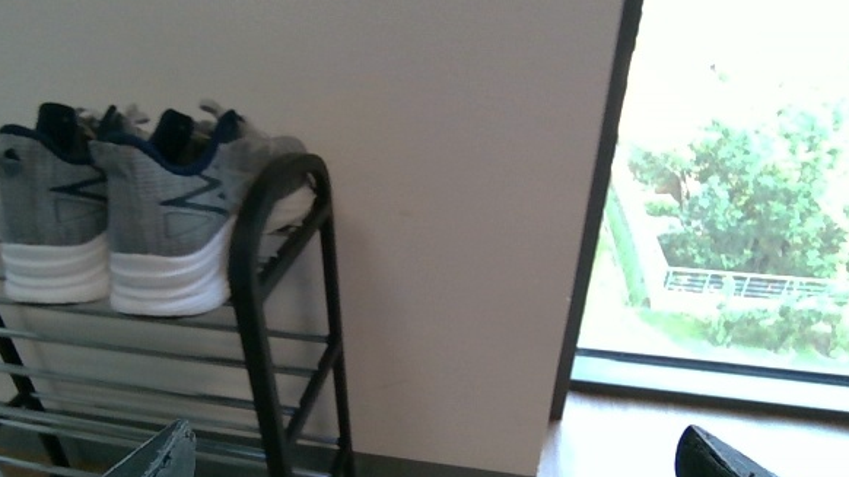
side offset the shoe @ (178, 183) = Left by 14 cm.
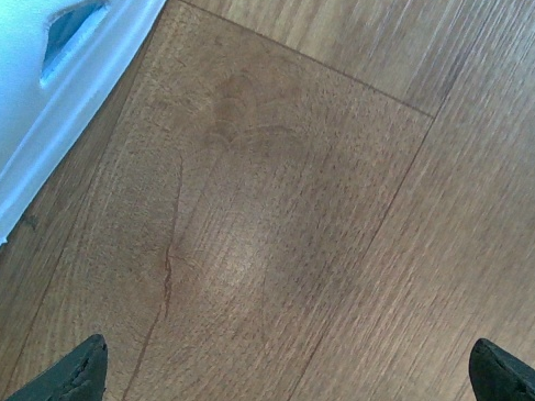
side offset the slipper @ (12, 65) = Left by 7 cm.
